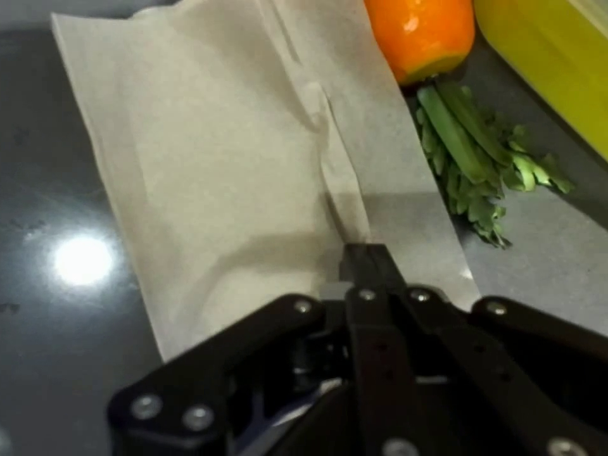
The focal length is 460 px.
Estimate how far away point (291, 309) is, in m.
0.118
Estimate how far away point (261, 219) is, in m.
0.181
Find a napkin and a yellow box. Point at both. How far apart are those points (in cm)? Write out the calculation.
Napkin: at (221, 145), depth ≈ 18.1 cm
Yellow box: at (582, 95), depth ≈ 16.6 cm
Offset across the image ≈ 13.2 cm
Depth offset = 18.1 - 16.6 = 1.5 cm
Straight-line distance = sqrt(offset across the image^2 + depth offset^2) = sqrt(13.2^2 + 1.5^2) = 13.3 cm
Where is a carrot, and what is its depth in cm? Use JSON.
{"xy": [420, 34], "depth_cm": 15.9}
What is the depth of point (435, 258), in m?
0.177
